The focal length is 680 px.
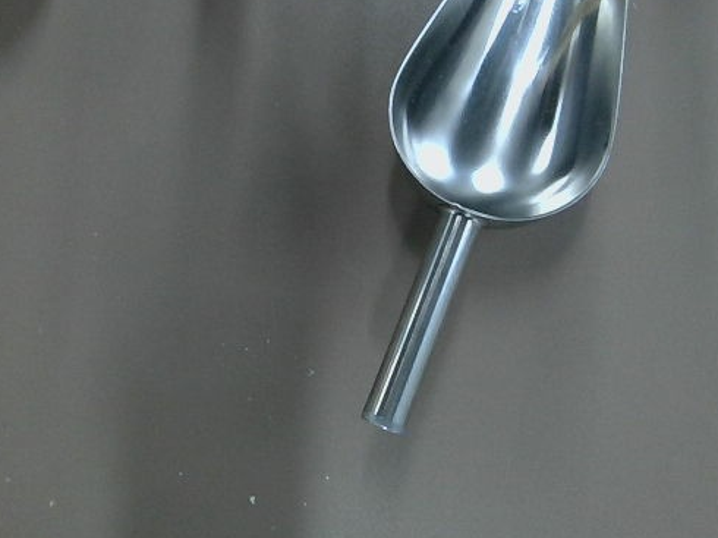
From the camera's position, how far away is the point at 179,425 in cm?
33.0

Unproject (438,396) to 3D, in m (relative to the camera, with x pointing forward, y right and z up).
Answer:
(0.328, 0.038, -0.061)

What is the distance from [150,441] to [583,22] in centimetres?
28.5

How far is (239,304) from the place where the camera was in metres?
0.332

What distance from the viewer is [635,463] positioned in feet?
1.069

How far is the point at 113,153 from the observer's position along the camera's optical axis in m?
0.335

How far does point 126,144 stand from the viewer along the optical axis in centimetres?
33.5

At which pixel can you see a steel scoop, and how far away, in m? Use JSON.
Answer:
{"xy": [510, 106], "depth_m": 0.306}

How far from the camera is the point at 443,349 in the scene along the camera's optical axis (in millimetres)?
329

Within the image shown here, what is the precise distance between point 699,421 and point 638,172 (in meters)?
0.121

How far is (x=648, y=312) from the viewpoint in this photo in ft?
1.075

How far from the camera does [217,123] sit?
0.335 m

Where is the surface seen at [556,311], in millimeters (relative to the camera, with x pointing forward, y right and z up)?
(329, 94, -20)

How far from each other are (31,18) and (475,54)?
0.742ft

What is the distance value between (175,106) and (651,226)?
241mm
